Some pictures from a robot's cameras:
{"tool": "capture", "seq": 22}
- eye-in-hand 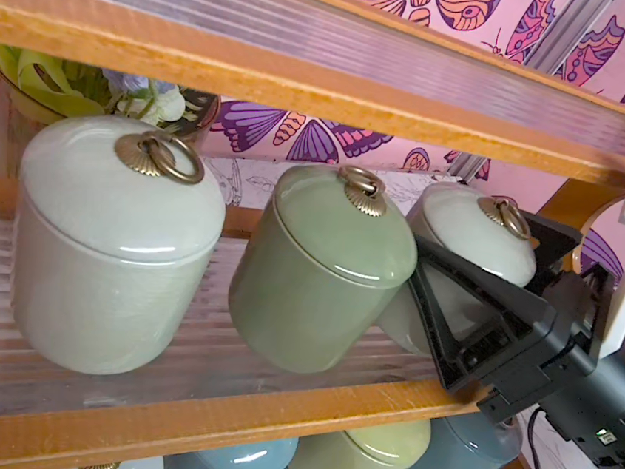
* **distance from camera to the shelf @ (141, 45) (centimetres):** 12.6
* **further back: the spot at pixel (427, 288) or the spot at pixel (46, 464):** spot at pixel (427, 288)
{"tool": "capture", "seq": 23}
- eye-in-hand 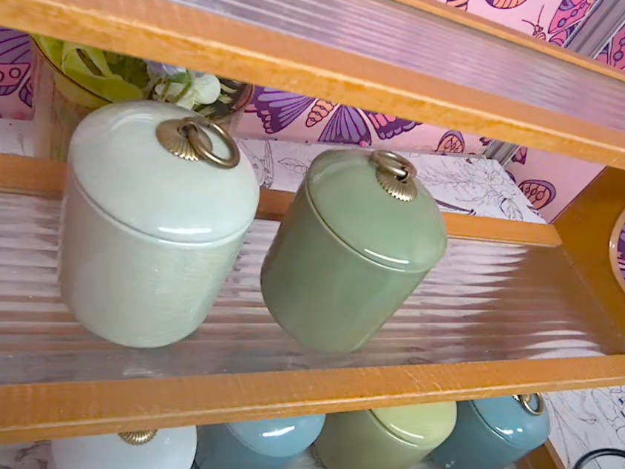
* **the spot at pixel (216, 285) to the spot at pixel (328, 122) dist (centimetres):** 56.4
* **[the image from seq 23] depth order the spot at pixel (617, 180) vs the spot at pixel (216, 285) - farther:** spot at pixel (617, 180)
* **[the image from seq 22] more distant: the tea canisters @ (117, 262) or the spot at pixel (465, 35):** spot at pixel (465, 35)
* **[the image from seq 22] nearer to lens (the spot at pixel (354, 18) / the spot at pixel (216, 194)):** spot at pixel (216, 194)
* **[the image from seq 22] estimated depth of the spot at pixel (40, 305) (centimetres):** 17.9
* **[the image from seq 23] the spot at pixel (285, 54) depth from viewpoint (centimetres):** 15.0
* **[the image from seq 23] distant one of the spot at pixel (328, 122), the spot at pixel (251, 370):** spot at pixel (328, 122)
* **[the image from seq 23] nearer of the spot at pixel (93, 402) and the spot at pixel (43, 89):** spot at pixel (93, 402)
